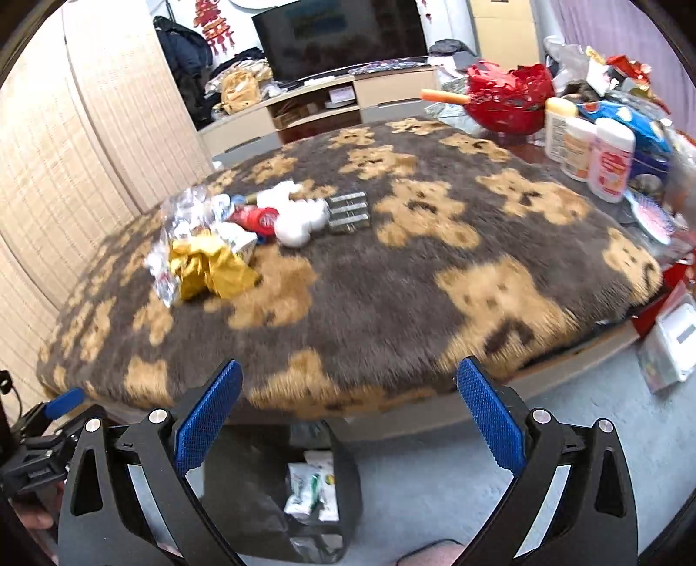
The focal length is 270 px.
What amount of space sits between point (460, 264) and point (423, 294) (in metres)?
0.041

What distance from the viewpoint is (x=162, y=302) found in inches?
10.43

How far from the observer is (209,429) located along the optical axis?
0.074 m

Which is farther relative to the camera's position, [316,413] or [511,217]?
[511,217]

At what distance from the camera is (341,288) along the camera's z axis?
8.18 inches

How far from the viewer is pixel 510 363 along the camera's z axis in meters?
0.157

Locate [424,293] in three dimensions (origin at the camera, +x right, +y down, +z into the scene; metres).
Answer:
(0.055, 0.005, 0.185)

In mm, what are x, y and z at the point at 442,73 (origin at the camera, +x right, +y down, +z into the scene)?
(579, -1295, 1173)

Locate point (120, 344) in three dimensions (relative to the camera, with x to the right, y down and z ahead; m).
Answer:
(-0.279, 0.071, 0.238)

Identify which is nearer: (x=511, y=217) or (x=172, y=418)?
(x=172, y=418)

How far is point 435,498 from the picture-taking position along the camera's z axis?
0.359 meters

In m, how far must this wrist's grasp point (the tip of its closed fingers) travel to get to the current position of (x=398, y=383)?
0.052

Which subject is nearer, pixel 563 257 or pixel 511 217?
pixel 563 257

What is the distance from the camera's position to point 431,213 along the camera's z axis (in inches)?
9.58

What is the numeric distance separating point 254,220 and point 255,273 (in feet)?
0.196

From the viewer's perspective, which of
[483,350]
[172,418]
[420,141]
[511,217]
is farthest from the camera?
[420,141]

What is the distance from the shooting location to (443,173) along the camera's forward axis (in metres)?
0.292

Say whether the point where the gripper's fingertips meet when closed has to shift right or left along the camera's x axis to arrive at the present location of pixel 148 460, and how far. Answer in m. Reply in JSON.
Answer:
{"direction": "left", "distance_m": 0.052}

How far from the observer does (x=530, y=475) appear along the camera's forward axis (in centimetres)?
4.1

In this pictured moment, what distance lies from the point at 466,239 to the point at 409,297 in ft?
0.254

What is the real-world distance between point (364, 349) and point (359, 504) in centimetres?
41.0

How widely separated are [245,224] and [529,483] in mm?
289

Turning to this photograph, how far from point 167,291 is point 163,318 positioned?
0.033m

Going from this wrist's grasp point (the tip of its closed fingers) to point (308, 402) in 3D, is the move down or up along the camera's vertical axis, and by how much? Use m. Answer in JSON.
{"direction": "down", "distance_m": 0.043}

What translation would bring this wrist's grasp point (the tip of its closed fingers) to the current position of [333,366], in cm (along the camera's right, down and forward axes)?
(-1.0, 1.5, 3.8)

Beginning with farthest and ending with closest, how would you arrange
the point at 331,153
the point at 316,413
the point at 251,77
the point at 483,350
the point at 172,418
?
the point at 251,77 → the point at 331,153 → the point at 316,413 → the point at 483,350 → the point at 172,418

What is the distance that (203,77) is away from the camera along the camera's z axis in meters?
1.232
